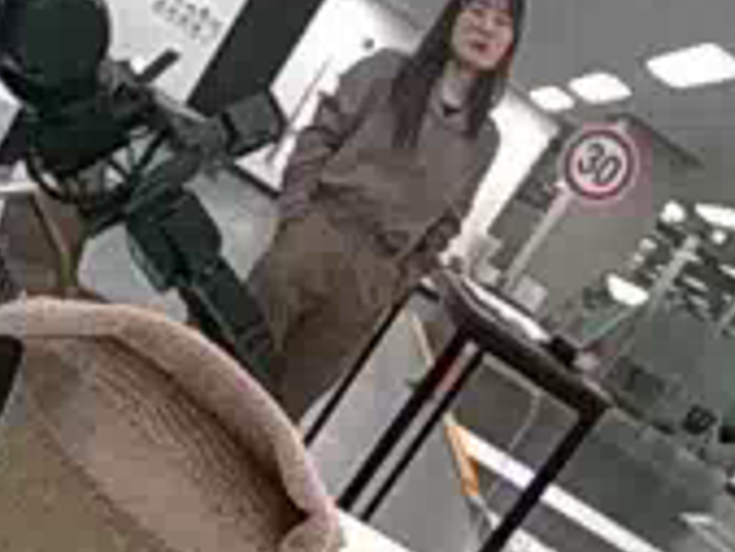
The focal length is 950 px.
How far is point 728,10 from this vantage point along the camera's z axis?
5.045 meters

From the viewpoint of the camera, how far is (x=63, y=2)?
2.158 feet

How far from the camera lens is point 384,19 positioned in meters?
8.379

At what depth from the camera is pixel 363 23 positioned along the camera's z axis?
27.480 feet

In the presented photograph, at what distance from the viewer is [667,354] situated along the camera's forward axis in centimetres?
750.6

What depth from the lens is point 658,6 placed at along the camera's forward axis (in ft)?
17.928

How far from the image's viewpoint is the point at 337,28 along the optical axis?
8.399 metres

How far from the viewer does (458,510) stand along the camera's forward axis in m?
4.352
